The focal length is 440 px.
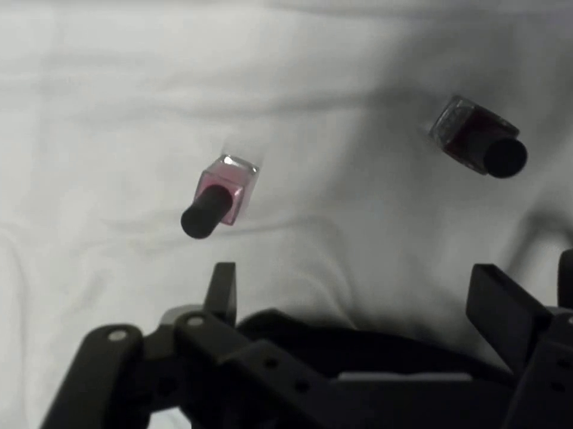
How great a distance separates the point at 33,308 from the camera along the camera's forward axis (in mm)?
348

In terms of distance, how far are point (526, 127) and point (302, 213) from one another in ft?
0.45

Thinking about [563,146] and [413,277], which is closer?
[563,146]

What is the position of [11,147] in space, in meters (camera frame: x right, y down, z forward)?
(-0.196, -0.048, 0.305)

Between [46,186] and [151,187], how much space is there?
0.08 metres

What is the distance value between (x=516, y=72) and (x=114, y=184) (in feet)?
0.85

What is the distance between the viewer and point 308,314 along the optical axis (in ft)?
1.03

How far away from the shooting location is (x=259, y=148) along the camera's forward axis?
27.8 centimetres

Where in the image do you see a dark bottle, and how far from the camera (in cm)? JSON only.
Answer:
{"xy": [475, 136], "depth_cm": 20.3}

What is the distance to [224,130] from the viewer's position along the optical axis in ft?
0.91

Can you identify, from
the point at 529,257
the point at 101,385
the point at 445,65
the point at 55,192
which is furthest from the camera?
the point at 55,192

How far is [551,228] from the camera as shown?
0.888 feet

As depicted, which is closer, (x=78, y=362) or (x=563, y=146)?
(x=78, y=362)

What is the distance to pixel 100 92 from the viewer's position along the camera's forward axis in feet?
0.92

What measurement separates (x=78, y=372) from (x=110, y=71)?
231 mm

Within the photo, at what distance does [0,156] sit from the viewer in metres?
0.31

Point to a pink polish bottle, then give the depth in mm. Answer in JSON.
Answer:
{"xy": [225, 187], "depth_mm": 252}

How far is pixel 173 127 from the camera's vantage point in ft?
0.93

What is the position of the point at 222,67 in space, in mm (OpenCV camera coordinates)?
(-38, -89, 263)
